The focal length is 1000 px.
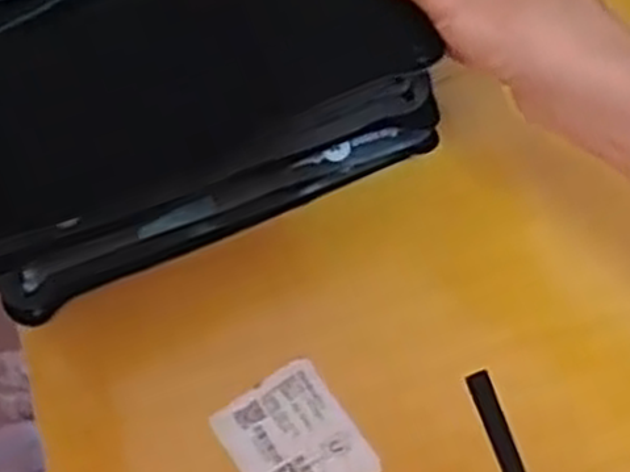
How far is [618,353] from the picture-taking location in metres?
0.504

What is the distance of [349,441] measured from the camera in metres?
0.413

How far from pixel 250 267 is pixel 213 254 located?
0.021 m

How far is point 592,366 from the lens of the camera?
20.11 inches

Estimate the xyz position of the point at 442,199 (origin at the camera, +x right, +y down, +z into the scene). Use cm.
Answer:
(6.8, -1.9, 53.1)

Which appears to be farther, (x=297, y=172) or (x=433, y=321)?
(x=433, y=321)

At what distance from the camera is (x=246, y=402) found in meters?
0.420

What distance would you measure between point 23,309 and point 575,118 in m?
0.243

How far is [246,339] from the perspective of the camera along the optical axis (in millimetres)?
542

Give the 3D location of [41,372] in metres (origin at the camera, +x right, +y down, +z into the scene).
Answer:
(-0.138, 0.069, 0.505)

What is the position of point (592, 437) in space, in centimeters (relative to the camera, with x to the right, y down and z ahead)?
(14.2, 10.3, 51.0)

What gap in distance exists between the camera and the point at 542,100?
1.104 ft

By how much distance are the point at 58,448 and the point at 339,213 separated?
190 mm

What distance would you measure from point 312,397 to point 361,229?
143mm

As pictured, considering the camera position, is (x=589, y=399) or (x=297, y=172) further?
(x=589, y=399)

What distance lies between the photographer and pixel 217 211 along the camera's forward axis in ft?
1.461

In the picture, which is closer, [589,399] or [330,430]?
[330,430]

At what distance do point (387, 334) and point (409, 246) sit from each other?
49mm

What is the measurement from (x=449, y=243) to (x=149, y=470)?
0.198 meters

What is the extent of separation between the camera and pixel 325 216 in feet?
1.769

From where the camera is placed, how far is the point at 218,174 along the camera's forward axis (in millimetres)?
447
